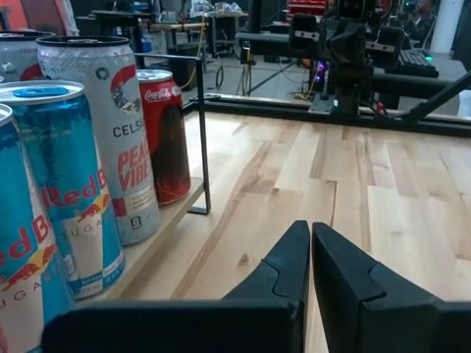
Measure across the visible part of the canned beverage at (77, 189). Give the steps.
Real size ≈ 13.9 cm
Edges: (21, 82), (121, 271)
Size in the image = √((121 - 21)² + (271 - 82)²) = 214 px
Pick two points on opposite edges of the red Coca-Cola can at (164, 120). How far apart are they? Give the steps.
Real size ≈ 12.3 cm
Edges: (157, 70), (177, 199)
Size in the image = √((177 - 157)² + (199 - 70)²) = 131 px
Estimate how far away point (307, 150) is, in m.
0.586
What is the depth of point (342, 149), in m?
0.598
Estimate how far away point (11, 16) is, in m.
3.719
